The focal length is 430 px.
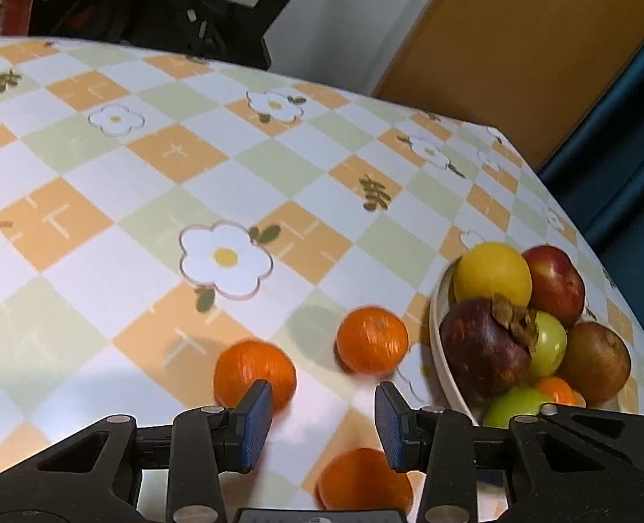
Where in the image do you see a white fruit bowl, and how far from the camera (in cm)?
(438, 338), 22.8 cm

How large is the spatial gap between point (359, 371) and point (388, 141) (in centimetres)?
27.9

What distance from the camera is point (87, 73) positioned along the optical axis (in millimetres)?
300

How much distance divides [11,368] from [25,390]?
0.041 feet

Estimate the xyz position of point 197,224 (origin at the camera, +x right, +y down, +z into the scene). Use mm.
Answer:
(-73, -22, 244)

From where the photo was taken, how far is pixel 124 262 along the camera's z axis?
0.207m

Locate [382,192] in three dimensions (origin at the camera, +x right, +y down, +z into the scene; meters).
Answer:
(0.050, -0.057, 0.351)

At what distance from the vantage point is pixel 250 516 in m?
0.059

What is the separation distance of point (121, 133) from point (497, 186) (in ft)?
1.327

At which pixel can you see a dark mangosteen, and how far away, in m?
(484, 349), 0.206 m

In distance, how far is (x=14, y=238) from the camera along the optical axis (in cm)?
18.4

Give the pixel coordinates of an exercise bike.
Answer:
[226,6]

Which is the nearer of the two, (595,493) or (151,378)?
(595,493)

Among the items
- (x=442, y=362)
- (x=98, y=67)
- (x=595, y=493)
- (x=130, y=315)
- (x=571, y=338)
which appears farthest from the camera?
(x=98, y=67)

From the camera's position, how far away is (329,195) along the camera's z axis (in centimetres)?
31.7

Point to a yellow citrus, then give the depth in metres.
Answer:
(493,275), 0.254 metres

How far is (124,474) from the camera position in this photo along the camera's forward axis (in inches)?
2.89

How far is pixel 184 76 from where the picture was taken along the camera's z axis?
35.4 centimetres

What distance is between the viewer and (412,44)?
22.64 inches

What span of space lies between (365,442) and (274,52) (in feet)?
3.929

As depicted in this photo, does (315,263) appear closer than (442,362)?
No
